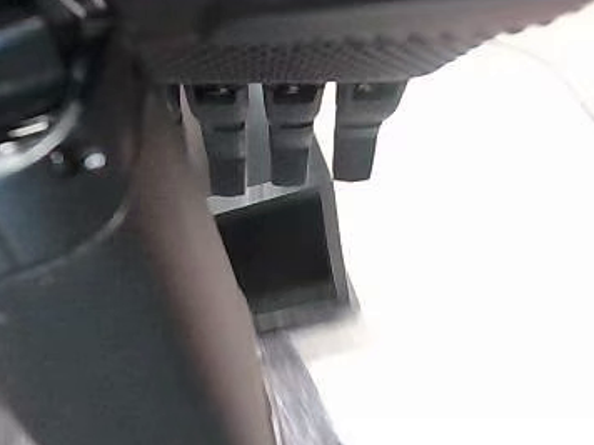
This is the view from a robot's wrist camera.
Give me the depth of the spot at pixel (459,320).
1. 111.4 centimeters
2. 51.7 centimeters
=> 2
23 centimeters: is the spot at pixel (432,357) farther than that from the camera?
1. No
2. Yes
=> 2
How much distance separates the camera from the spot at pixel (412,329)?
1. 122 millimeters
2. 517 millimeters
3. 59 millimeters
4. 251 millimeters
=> 2
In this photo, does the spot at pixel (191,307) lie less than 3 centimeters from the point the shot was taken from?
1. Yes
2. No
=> 2
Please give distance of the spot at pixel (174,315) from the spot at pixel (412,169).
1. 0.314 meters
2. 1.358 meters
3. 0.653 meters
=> 3
